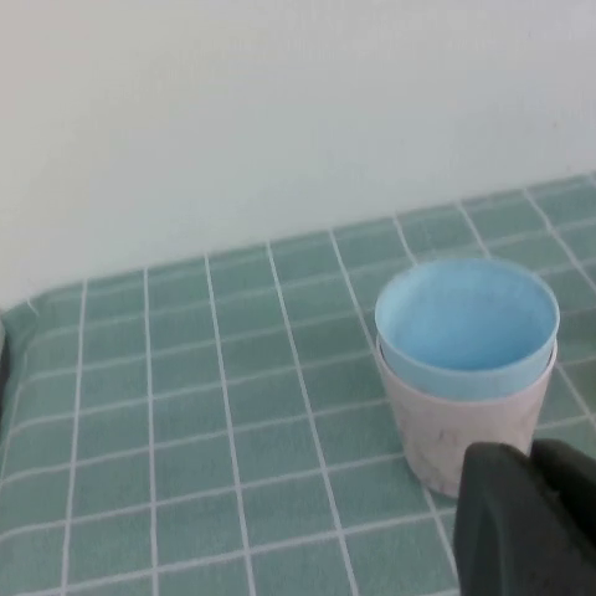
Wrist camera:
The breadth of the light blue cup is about 7.8 cm.
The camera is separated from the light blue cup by 38.5 cm.
